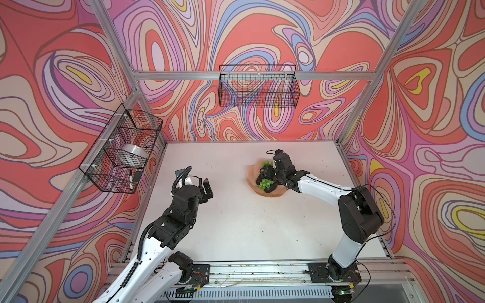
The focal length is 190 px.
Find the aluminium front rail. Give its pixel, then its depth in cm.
(381, 272), 77.0 cm
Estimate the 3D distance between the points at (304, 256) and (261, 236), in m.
0.198
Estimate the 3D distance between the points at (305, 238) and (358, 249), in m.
0.314
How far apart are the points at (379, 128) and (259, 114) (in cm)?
62.2
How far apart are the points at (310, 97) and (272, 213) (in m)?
0.675
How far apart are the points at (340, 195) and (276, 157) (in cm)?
28.6
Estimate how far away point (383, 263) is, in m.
0.795
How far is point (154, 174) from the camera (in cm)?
112.0
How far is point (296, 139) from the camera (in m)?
1.278
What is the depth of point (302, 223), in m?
0.890
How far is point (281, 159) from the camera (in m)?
0.722
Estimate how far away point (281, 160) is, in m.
0.722
